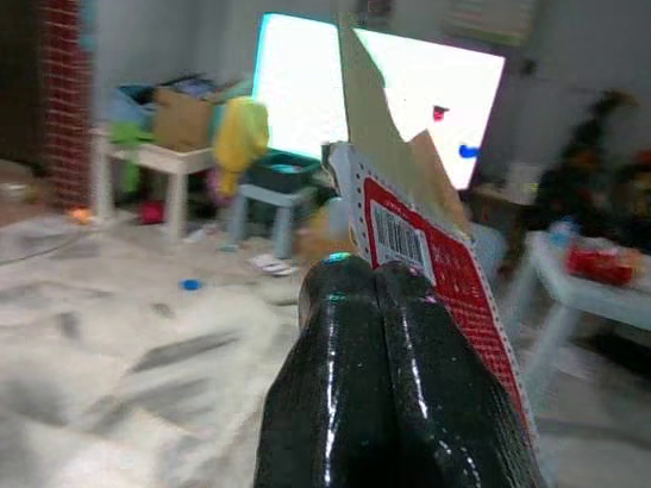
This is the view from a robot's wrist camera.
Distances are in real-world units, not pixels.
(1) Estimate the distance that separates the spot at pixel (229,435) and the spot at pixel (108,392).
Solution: 326 millimeters or so.
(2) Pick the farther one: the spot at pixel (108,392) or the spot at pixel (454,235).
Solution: Looks like the spot at pixel (108,392).
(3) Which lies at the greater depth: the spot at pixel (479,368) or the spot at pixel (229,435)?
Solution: The spot at pixel (229,435) is the farther one.
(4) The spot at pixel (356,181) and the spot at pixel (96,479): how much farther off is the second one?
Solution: Around 867 millimeters, I think.
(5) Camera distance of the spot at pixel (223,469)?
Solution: The camera is 1060 millimeters from the spot at pixel (223,469).
